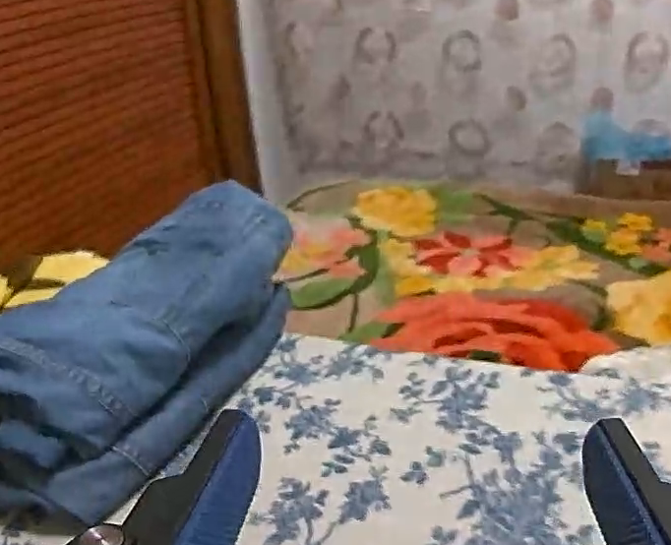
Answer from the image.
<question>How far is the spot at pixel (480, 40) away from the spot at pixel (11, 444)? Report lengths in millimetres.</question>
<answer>About 1947 millimetres, straight-line.</answer>
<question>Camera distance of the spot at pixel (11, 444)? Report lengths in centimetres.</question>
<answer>The depth is 34.6 centimetres.</answer>
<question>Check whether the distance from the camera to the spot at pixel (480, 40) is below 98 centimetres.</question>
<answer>no</answer>
